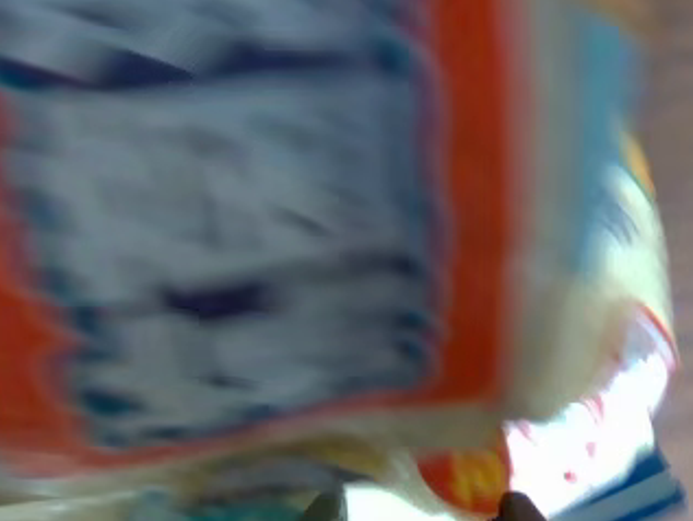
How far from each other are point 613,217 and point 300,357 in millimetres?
53

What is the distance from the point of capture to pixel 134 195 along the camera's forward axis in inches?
3.78

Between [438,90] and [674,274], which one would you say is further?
[674,274]

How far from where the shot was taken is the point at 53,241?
0.096 meters

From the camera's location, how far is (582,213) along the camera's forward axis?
10.6cm

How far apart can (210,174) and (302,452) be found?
0.043 meters

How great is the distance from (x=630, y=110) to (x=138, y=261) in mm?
76

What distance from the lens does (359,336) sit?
10.6 centimetres

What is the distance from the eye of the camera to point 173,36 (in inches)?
3.57

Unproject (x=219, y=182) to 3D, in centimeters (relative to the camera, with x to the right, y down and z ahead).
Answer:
(-1.7, -1.0, 9.7)

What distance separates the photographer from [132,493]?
107 millimetres

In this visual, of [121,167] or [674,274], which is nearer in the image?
[121,167]

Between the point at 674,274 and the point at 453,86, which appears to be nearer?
the point at 453,86

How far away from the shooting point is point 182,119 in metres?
0.094

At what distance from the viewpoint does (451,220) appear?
10.2 cm

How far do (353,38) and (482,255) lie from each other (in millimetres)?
36

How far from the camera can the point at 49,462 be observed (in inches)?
4.09

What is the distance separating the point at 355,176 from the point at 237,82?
0.020 meters

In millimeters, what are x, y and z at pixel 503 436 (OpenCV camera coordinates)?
(25, 28, 112)

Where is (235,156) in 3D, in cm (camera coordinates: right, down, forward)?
(-1.5, -1.4, 9.6)

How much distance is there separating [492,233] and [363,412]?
1.32 inches
